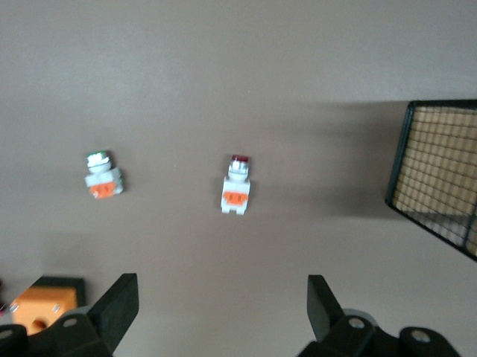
gripper line to the red cap, vertical (wrist cam) (centimetres; use signs: + is down): -7.4
fingertips to the red cap along approach axis (centimetres): 25.1
side offset the red cap (centimetres; positive means right): 0.5
